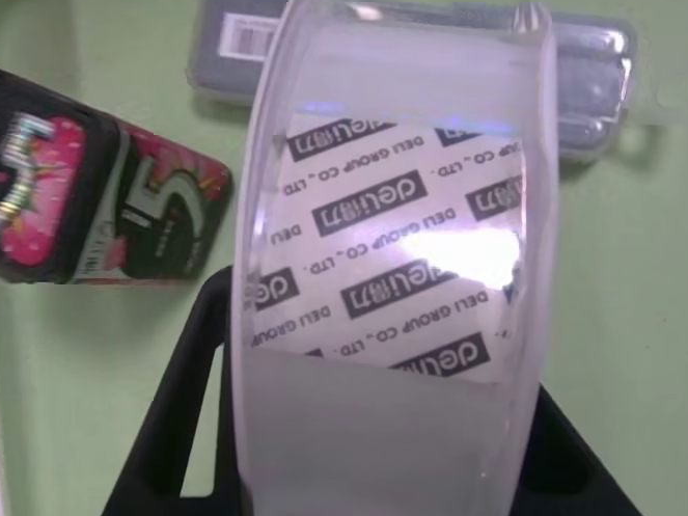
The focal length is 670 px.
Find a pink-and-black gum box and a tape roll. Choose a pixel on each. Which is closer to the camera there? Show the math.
Pink-and-black gum box: pixel (79, 207), depth ≈ 15.0 cm
Tape roll: pixel (390, 351), depth ≈ 7.7 cm
Compare the depths: 7.7 < 15.0
Answer: tape roll
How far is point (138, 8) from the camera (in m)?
0.23
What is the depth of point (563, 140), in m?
0.18
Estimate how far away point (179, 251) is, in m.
0.20
